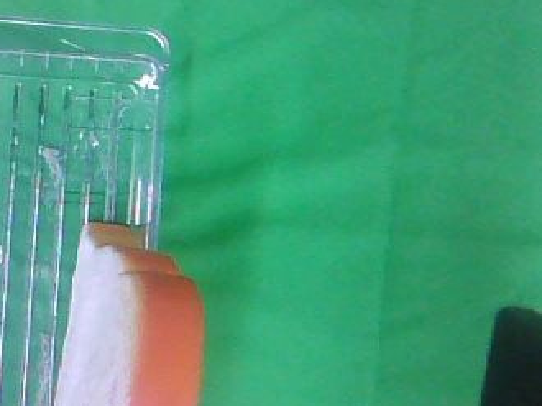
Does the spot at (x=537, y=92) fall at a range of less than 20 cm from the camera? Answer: no
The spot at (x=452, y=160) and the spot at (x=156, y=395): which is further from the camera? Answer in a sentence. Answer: Out of the spot at (x=452, y=160) and the spot at (x=156, y=395), the one further from the camera is the spot at (x=452, y=160).
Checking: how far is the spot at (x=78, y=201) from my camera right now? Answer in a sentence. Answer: The distance between the camera and the spot at (x=78, y=201) comes out to 34.8 cm.
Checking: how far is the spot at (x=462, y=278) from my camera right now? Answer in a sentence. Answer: Measured from the camera, the spot at (x=462, y=278) is 39.2 cm away.
